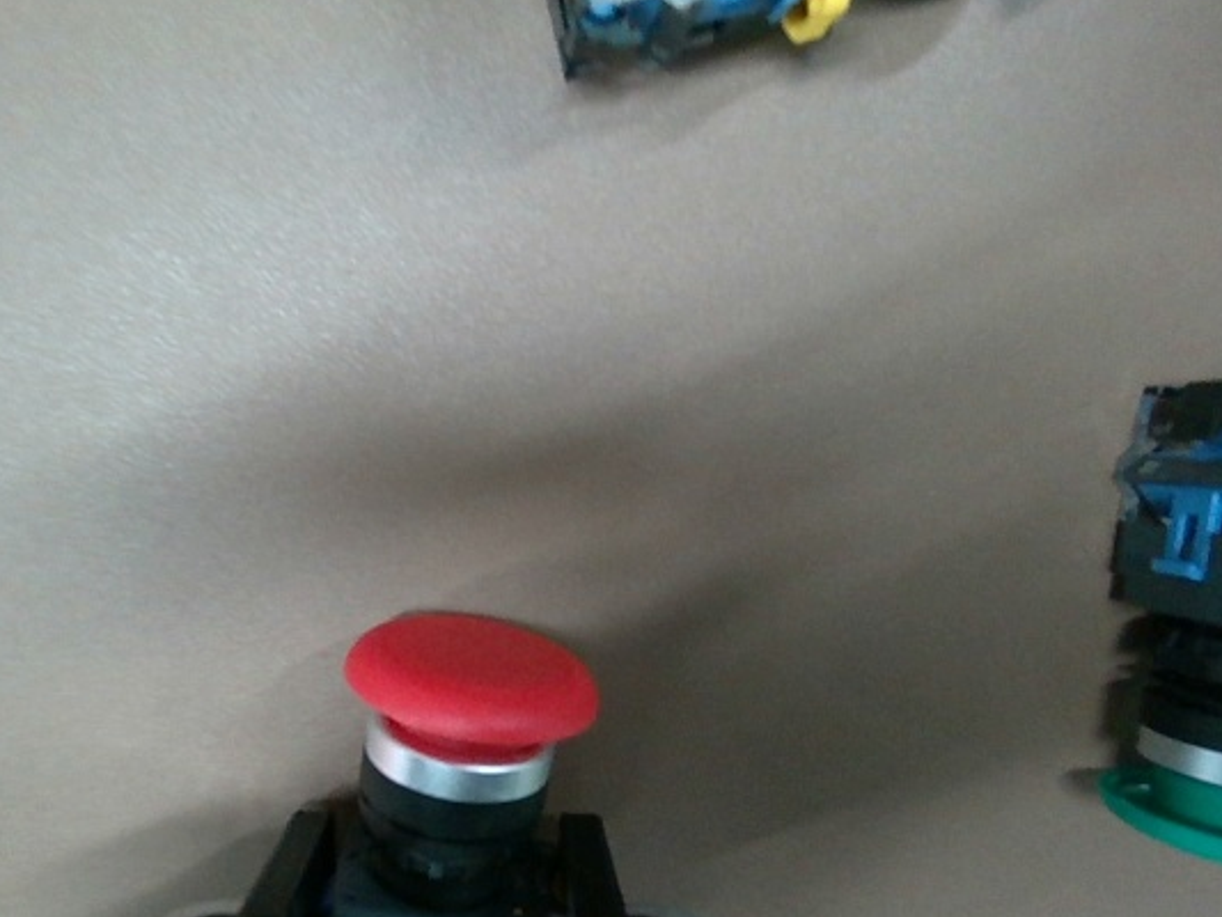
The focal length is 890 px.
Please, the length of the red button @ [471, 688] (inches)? 1.5 in
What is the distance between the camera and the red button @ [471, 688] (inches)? 5.4 in
